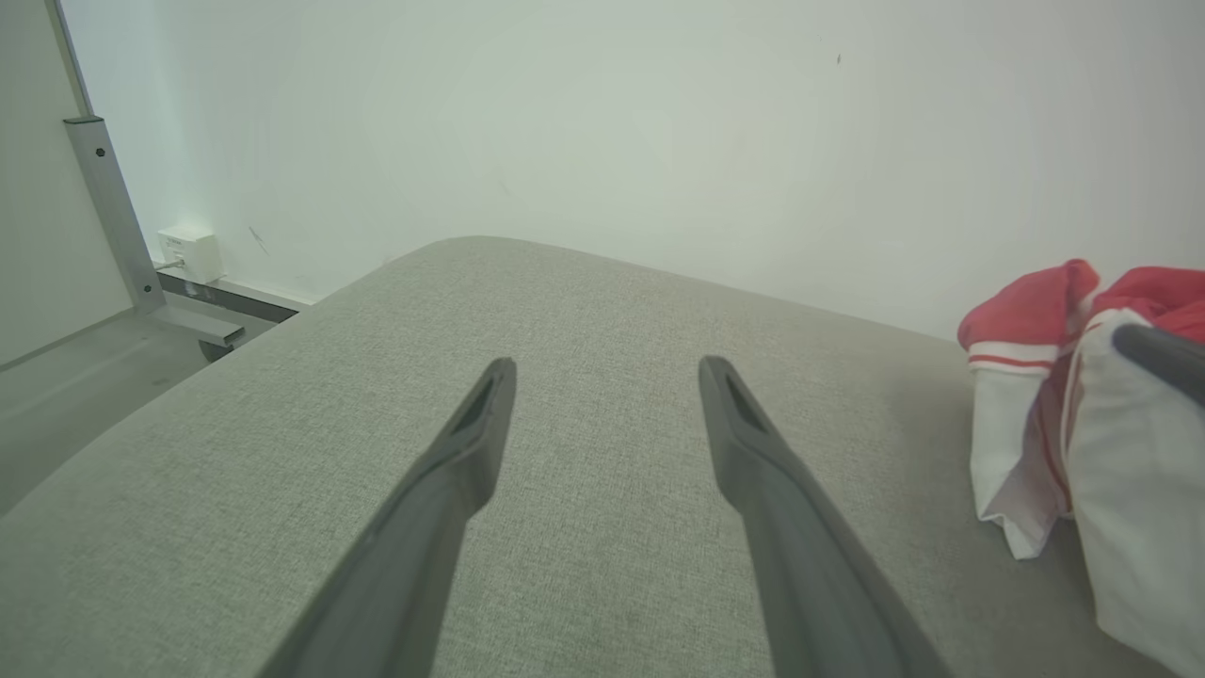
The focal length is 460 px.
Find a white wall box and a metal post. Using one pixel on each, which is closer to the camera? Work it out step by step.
White wall box: pixel (187, 252), depth ≈ 78.8 cm
Metal post: pixel (116, 217), depth ≈ 65.7 cm
Comparison: 65.7 < 78.8
Closer: metal post
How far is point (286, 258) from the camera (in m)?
0.783
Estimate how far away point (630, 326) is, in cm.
36.5
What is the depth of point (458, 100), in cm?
61.3
